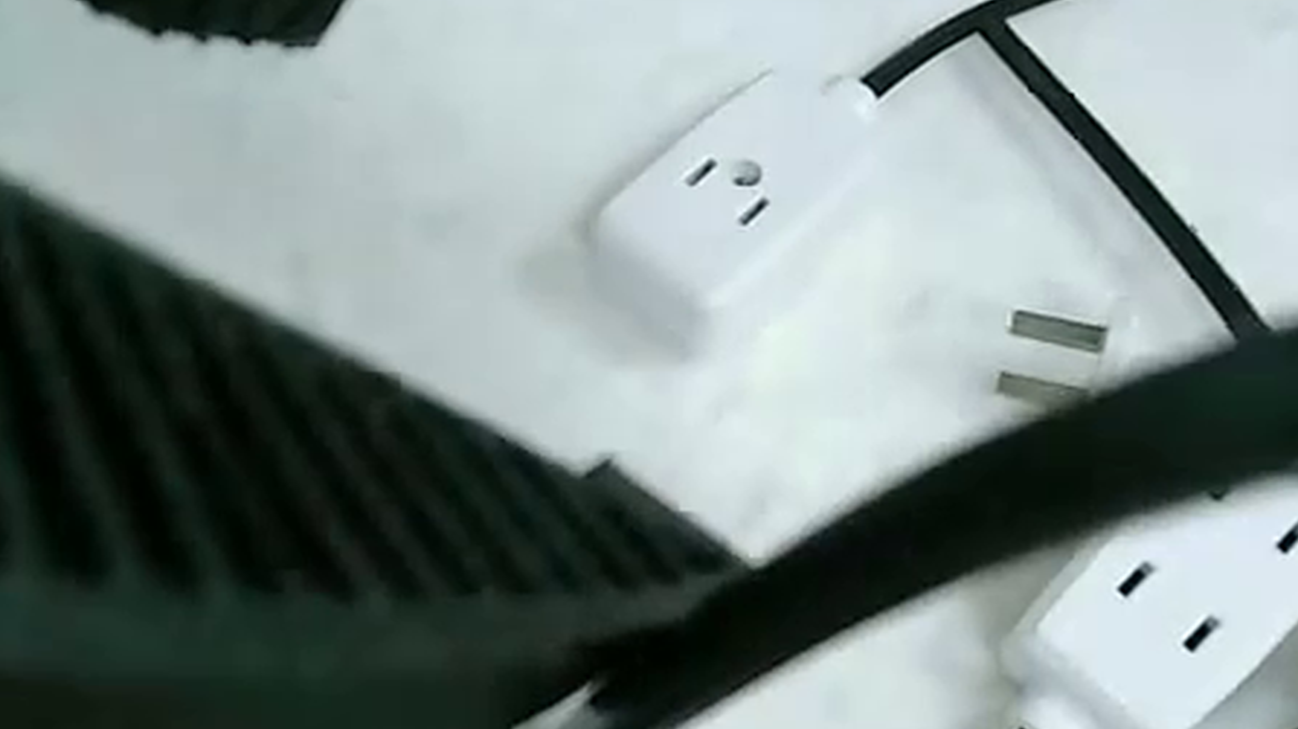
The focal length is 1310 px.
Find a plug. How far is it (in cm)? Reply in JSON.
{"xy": [733, 216], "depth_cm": 22.3}
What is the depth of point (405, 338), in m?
0.234
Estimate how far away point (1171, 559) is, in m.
0.192
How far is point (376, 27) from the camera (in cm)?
25.7
